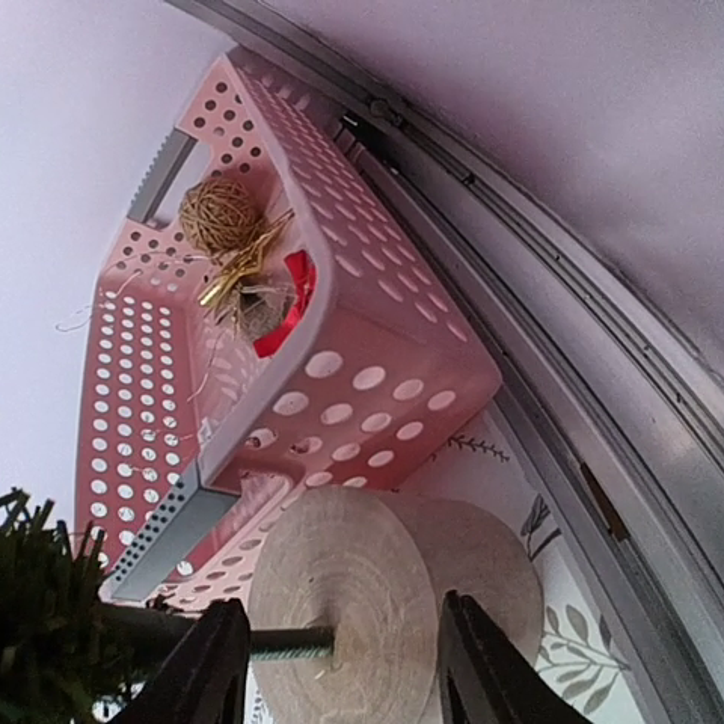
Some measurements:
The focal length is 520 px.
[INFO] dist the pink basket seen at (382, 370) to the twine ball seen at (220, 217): 24.0cm.
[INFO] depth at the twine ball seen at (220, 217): 33.2cm.
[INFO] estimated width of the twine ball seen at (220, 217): 5.1cm.
